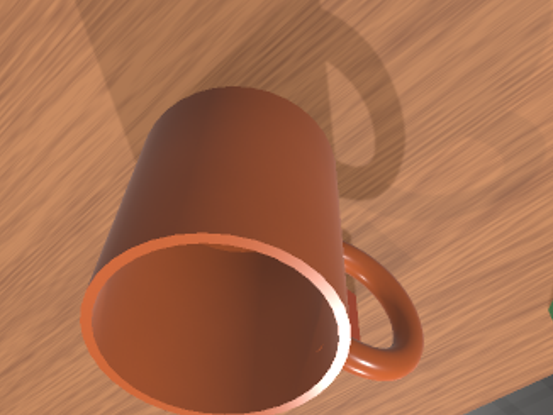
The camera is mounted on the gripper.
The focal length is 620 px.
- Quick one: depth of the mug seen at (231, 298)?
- I'd estimate 0.22 m.
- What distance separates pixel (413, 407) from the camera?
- Around 0.30 m.
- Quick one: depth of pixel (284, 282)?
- Roughly 0.22 m from the viewpoint.
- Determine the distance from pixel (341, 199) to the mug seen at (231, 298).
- About 0.05 m apart.
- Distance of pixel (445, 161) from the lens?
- I'd say 0.22 m.
